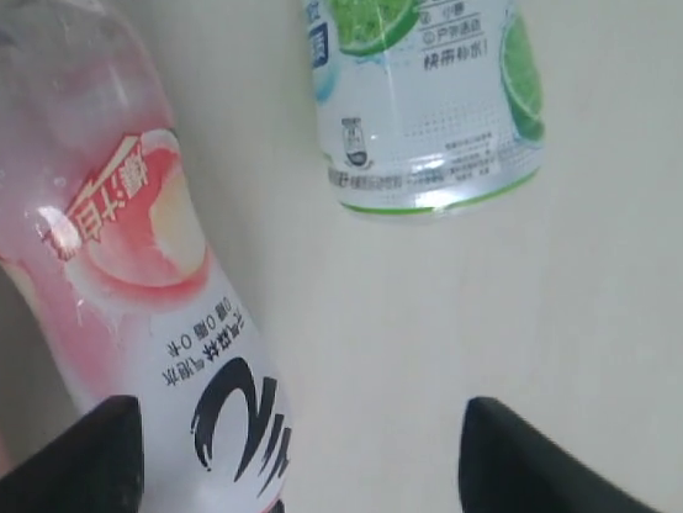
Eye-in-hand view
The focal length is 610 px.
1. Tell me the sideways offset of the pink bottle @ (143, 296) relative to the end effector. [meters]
Left: 0.044 m
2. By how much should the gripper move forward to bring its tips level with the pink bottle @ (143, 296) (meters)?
0.053 m
